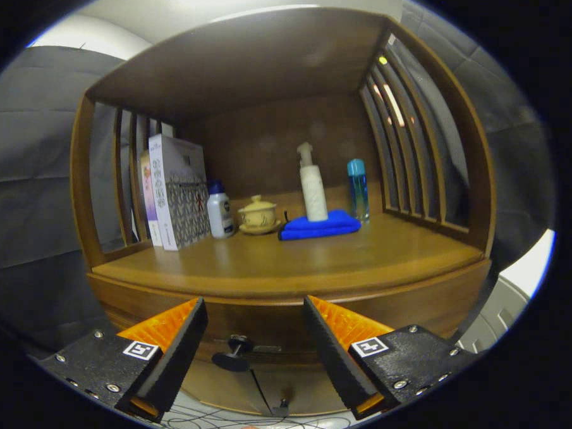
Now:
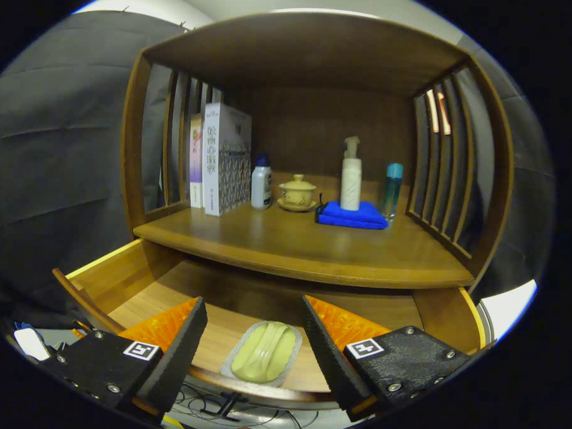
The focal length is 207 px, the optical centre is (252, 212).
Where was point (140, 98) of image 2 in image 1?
[85, 139]
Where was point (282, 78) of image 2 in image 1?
[222, 101]
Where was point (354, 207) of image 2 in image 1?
[323, 217]
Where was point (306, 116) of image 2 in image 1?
[254, 135]
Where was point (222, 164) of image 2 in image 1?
[171, 196]
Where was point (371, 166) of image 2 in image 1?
[332, 171]
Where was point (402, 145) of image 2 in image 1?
[360, 141]
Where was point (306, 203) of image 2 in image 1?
[269, 223]
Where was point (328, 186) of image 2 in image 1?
[292, 203]
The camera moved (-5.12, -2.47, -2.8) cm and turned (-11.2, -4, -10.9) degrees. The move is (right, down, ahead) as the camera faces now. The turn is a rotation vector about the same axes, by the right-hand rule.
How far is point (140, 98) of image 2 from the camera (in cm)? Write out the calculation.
Match in image 1: (85, 139)
Lens distortion: too large to triangulate
Depth by eye ≈ 26.1 cm
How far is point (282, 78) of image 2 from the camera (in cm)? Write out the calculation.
Match in image 1: (222, 101)
Lens distortion: too large to triangulate
Depth by eye ≈ 40.4 cm
